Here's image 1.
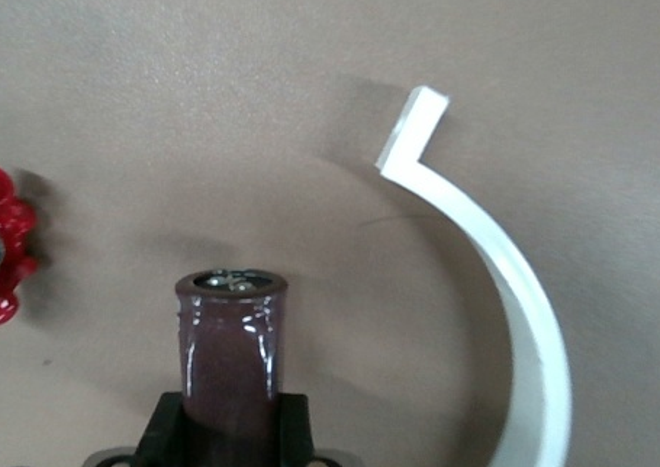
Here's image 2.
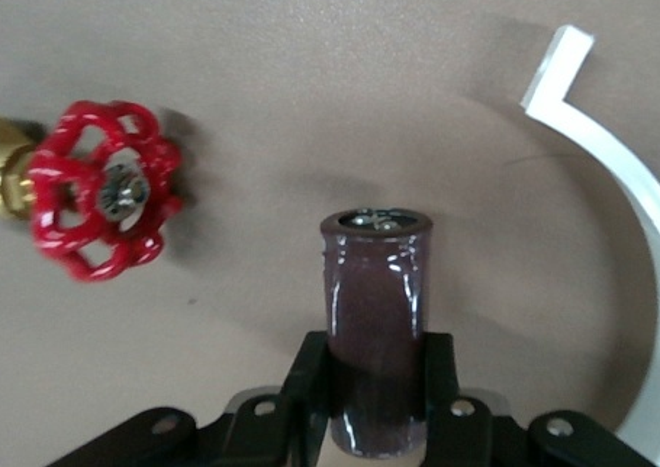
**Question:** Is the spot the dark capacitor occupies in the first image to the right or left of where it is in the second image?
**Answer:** left

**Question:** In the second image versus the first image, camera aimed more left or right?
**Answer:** left

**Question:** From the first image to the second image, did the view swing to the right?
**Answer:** no

